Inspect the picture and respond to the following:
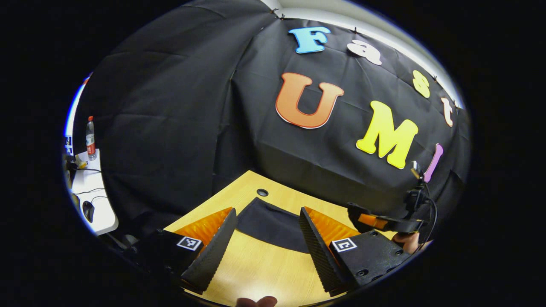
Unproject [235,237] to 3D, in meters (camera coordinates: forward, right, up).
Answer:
(0.294, -0.099, -0.243)

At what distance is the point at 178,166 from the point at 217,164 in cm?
24.1

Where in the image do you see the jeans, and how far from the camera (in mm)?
[268, 222], 389 mm

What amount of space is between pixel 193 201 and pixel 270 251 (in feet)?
2.204

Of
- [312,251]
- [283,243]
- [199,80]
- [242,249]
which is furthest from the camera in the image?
[199,80]

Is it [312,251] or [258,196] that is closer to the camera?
[312,251]

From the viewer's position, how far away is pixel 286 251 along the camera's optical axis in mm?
288

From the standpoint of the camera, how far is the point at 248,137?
0.702 meters

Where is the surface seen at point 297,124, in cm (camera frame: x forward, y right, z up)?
(63.2, 11.7, 17.4)

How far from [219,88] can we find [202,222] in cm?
70.5

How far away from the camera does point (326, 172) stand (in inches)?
25.07

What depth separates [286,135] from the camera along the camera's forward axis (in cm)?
65.4

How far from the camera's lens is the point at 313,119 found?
0.605m

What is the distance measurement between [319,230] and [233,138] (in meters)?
0.713

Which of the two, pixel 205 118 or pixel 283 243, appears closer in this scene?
pixel 283 243

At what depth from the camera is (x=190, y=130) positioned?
0.571 m

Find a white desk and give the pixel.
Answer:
(91, 200)

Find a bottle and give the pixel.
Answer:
[90,138]

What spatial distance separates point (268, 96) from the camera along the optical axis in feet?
2.071

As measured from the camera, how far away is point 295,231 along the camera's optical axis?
37.8 cm
